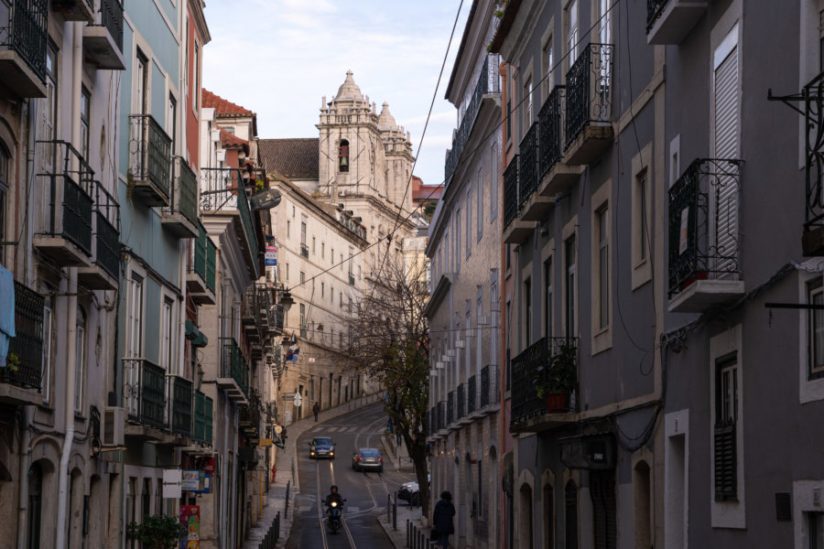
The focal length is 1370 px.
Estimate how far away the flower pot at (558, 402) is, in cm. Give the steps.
Edges: (545, 402), (569, 402)
True span: about 32.5 cm
Span in pixels = 569 - 545 = 24 px
Distance from the camera = focal length * true span / span in pixels = 1370 * 32.5 / 24 = 1855.2 cm
